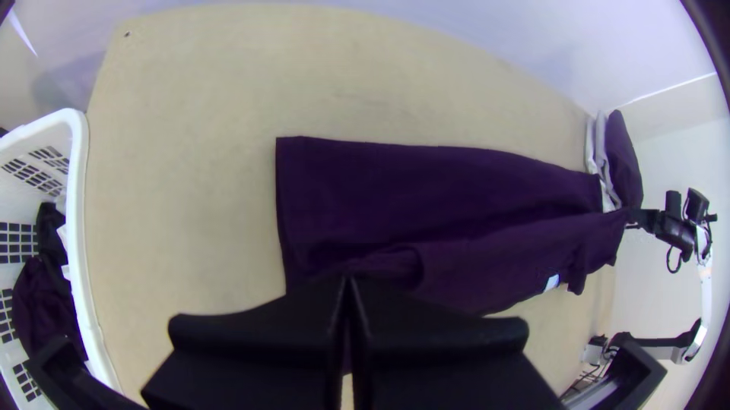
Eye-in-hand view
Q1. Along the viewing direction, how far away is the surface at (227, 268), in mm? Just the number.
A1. 199

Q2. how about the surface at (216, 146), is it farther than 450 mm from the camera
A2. No.

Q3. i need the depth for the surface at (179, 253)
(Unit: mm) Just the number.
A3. 187

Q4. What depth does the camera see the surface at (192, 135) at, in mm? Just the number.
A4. 199

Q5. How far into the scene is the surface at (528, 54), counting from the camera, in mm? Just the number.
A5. 456

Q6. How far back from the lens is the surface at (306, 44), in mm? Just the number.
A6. 241

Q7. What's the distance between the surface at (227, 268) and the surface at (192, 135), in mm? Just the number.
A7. 122

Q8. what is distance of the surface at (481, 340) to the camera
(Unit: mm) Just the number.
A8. 40

